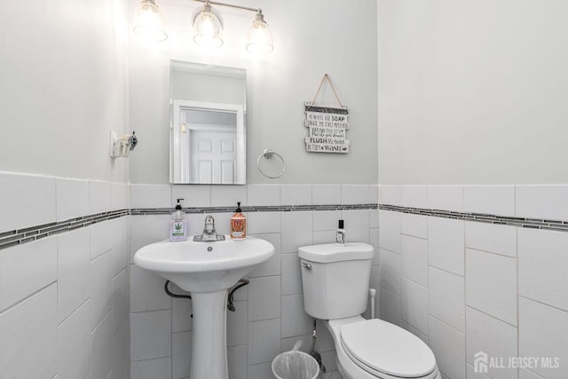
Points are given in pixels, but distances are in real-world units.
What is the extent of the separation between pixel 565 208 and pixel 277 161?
3.89 ft

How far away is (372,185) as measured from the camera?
1714 mm

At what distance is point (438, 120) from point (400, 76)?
16.3 inches

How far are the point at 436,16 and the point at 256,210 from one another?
1351 millimetres

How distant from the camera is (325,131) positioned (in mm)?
1607

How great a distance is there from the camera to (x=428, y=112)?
135 centimetres

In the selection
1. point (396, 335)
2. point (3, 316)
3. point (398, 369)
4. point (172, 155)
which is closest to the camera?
point (3, 316)

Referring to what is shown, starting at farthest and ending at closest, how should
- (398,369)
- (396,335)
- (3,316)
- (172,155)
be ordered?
(172,155) > (396,335) > (398,369) > (3,316)

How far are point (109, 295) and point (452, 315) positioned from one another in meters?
1.50

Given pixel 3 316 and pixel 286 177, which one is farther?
pixel 286 177

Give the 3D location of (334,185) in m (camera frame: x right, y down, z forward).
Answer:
(0.31, -0.02, 1.63)

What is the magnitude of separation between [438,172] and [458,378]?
0.93 meters

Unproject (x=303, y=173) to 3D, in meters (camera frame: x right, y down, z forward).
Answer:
(0.11, -0.10, 1.58)

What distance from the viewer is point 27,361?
0.58 meters

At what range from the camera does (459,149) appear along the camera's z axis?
3.89 feet

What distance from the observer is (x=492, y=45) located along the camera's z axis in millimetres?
1054

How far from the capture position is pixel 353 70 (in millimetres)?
1681

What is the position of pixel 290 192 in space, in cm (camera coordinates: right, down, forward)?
(4, 2, 155)

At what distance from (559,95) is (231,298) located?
1580 millimetres

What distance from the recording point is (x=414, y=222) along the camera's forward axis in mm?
1438

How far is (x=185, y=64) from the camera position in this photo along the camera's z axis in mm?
1392

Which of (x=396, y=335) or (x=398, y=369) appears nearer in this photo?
(x=398, y=369)

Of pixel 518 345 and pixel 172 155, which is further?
pixel 172 155
